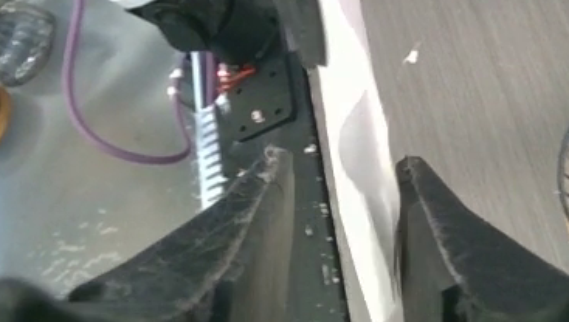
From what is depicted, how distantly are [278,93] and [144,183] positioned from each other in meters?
0.177

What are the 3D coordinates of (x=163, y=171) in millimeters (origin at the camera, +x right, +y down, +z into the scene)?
(-117, 8, 681)

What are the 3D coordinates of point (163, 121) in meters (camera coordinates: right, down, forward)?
(-0.122, -0.042, 0.705)

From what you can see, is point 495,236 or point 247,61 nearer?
point 495,236

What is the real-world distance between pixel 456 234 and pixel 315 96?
1.638ft

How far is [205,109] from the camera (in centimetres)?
67.0

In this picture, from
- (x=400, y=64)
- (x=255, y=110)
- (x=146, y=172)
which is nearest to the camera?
(x=400, y=64)

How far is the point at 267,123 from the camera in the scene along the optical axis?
607mm

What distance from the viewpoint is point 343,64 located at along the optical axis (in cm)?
16.6

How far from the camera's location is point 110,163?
0.734 m

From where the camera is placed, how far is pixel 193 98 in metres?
0.687

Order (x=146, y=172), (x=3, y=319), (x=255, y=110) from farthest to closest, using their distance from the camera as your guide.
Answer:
(x=146, y=172)
(x=255, y=110)
(x=3, y=319)

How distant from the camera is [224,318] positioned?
72 millimetres

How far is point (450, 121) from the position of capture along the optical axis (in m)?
0.504

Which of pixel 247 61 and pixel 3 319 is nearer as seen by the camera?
pixel 3 319

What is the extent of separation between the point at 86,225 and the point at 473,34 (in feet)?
1.461

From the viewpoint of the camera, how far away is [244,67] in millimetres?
639

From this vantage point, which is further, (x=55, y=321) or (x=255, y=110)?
(x=255, y=110)

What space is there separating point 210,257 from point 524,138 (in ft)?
1.361

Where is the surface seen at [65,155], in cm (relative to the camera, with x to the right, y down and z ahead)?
(-24.3, -0.9, 78.6)

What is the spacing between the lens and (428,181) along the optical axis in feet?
0.392

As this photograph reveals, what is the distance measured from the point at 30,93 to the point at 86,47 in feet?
0.328

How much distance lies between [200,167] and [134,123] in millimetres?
125
